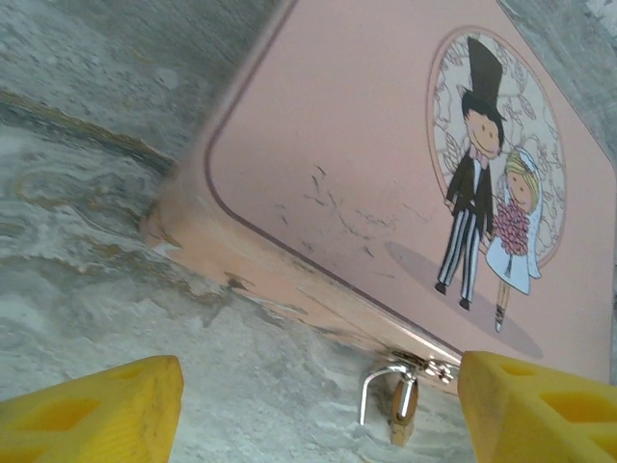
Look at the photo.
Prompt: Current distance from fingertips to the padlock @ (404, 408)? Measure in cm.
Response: 14.4 cm

